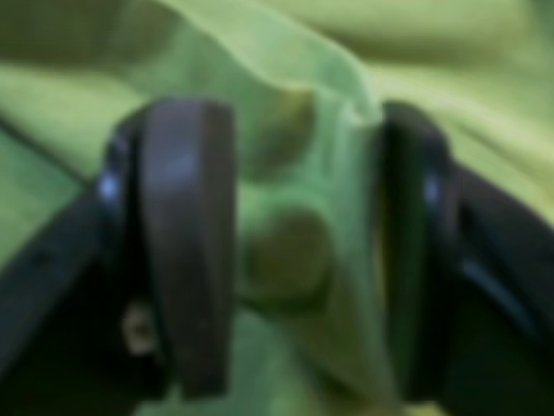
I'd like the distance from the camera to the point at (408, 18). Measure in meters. That's 0.147 meters.
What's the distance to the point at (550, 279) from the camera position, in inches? 3.0 inches.
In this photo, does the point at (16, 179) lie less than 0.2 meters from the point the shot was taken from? yep
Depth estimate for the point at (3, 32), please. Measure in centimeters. 13.1 centimeters or so.
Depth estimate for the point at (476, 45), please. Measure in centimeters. I'd estimate 15.0 centimeters.
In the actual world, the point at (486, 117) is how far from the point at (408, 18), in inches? Around 1.1 inches, point to point.
